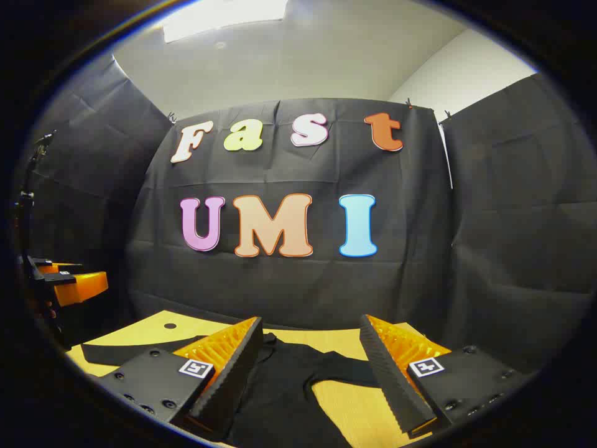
Operator: Could you estimate how far the garment at (282, 392) is from the camera?
a) 0.31 m b) 0.17 m
Robot: a) 0.31 m
Operator: Q: distance between the sleeve at (344, 373) and the garment at (282, 392)?
a) 0.12 m b) 0.18 m
Robot: b) 0.18 m
Operator: Of the table at (151, 326) and the sleeve at (344, 373), which lies nearer to the camera?
a) the table b) the sleeve
Robot: b) the sleeve
Operator: How far is the spot at pixel (245, 154) from me, looking through this camera?
a) 0.97 m b) 1.59 m c) 0.60 m d) 2.58 m
Robot: a) 0.97 m
Operator: Depth of the spot at pixel (183, 205) from the viewer?
a) 0.64 m b) 1.44 m c) 0.96 m
Robot: c) 0.96 m
Operator: Quick one: depth of the spot at pixel (167, 134)?
a) 0.39 m b) 0.67 m c) 1.12 m
Robot: c) 1.12 m
Operator: camera to the spot at pixel (168, 137) distance pls
a) 1.11 m b) 0.73 m
Robot: a) 1.11 m
